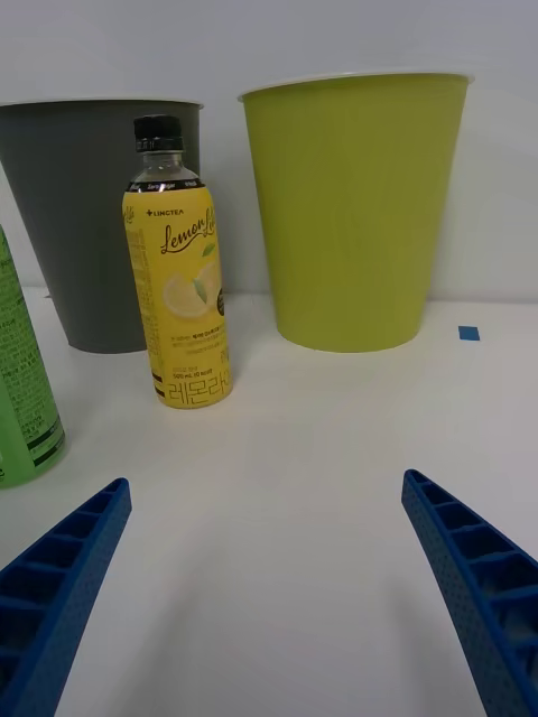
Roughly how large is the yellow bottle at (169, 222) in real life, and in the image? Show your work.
Physical size ≈ 20.4 cm
Opposite edges: (152, 116), (200, 405)
Apparent size = sqrt((200 - 152)^2 + (405 - 116)^2) = 293 px
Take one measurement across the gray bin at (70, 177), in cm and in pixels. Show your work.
Physical size ≈ 23.0 cm
Opposite edges: (100, 100), (100, 352)
Apparent size = 352 - 100 = 252 px
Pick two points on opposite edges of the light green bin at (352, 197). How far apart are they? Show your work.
Physical size ≈ 22.8 cm
Opposite edges: (354, 75), (365, 350)
Apparent size = sqrt((365 - 354)^2 + (350 - 75)^2) = 275 px
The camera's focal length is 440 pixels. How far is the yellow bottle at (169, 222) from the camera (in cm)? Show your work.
Distance from the camera = focal length * physical size / apparent size = 440 * 20.4 / 293 = 30.6 cm
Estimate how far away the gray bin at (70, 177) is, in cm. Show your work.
Distance from the camera = focal length * physical size / apparent size = 440 * 23.0 / 252 = 40.2 cm
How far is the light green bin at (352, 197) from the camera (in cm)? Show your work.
Distance from the camera = focal length * physical size / apparent size = 440 * 22.8 / 275 = 36.5 cm
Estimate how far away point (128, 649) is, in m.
0.181
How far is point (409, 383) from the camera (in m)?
0.368
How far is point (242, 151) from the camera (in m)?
0.531
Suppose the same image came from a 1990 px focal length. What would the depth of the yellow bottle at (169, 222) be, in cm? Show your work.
Distance from the camera = focal length * physical size / apparent size = 1990 * 20.4 / 293 = 138.6 cm
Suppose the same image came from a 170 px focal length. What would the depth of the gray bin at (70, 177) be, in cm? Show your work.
Distance from the camera = focal length * physical size / apparent size = 170 * 23.0 / 252 = 15.5 cm
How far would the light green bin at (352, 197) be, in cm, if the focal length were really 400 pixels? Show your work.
Distance from the camera = focal length * physical size / apparent size = 400 * 22.8 / 275 = 33.2 cm
